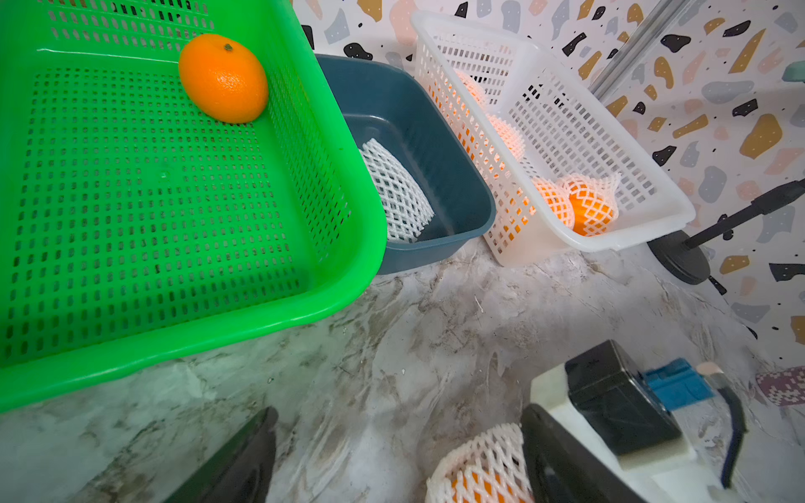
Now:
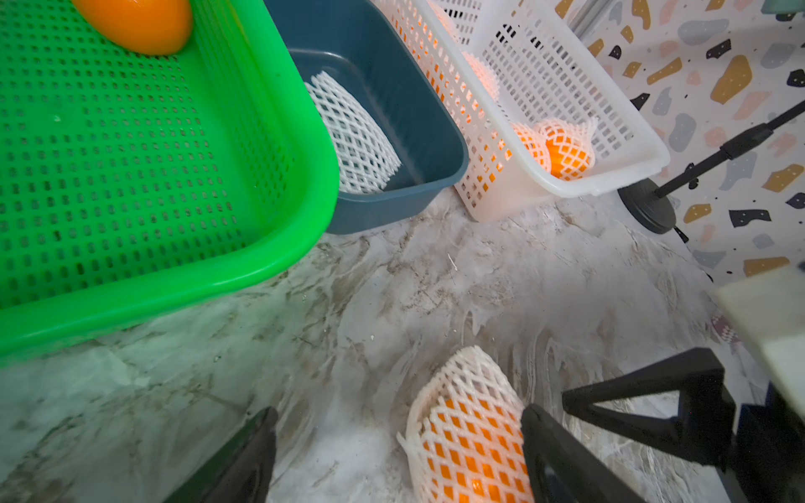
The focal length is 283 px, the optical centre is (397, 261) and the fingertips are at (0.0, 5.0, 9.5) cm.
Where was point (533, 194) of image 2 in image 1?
[555, 245]
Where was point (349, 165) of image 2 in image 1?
[389, 217]
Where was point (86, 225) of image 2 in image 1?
[178, 260]
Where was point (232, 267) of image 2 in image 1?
[294, 308]
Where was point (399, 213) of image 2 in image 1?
[432, 259]
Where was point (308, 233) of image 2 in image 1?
[359, 282]
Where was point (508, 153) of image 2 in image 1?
[532, 207]
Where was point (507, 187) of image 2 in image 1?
[531, 238]
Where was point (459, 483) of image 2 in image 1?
out of view
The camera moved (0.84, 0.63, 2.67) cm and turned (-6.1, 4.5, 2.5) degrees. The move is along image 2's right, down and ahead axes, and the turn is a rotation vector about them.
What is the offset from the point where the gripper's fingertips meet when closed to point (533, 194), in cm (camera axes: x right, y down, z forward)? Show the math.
In image 1: (555, 245)
Lens distortion: small, but non-square pixels can throw off triangulation
Depth ≈ 22.6 cm
Right of the camera ≈ 10.8 cm
Down from the camera ≈ -5.0 cm
From the fingertips = (right, down, depth) - fingertips = (10.8, -5.0, 22.6) - (0.0, 5.0, 9.5) = (10.8, -10.0, 13.1) cm
Between the fingers? no
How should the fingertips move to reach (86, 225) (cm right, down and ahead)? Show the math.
In image 1: (178, 260)
Lens distortion: small
With the camera's turn undone = (178, 260) rotated by (6.1, -4.5, -2.5) degrees = (138, 239)
Disparity in x = 138 - 86 = 52 px
Pixels from centre = 138 - 397 = -259 px
Depth = (focal length × move right - pixels from centre × move ahead) / disparity = (283 × 0.84 - (-259) × 2.67) / 52 = (237.72 - (-691.53)) / 52 = 929.25 / 52 = 17.9 cm
Right of the camera ≈ -19.8 cm
Down from the camera ≈ -2.2 cm
From the fingertips = (right, down, depth) - fingertips = (-19.8, -2.2, 17.9) - (0.0, 5.0, 9.5) = (-19.8, -7.2, 8.4) cm
Between the fingers? no
